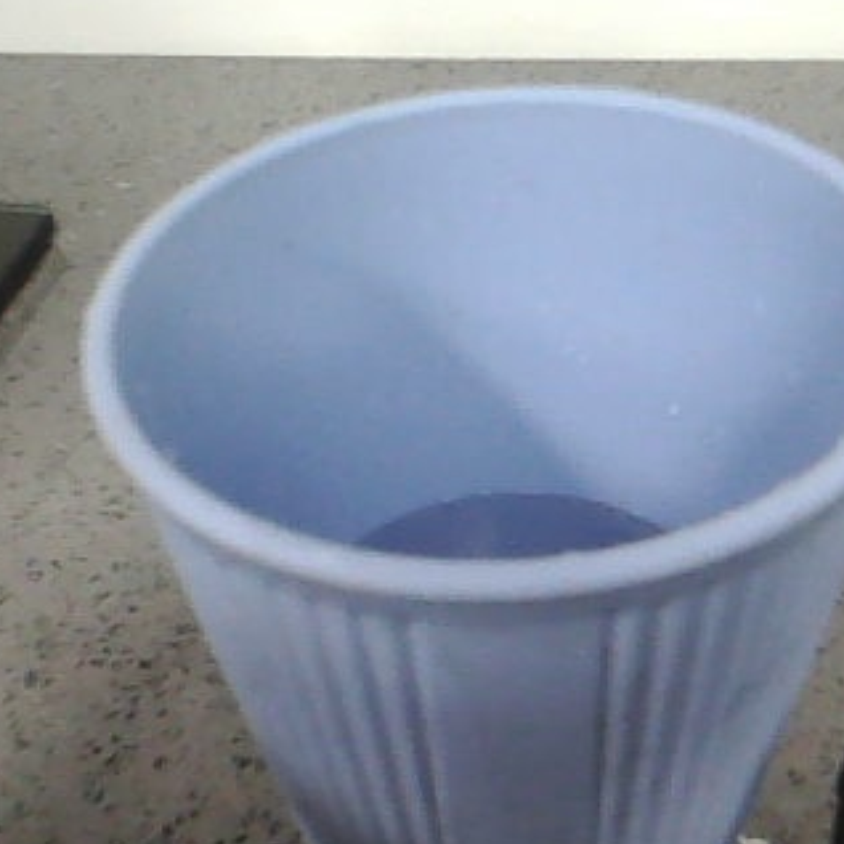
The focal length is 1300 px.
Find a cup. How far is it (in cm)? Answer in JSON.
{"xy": [502, 399], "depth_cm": 17.7}
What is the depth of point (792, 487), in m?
0.10
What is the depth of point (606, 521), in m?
0.18
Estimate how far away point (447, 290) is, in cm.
16.7
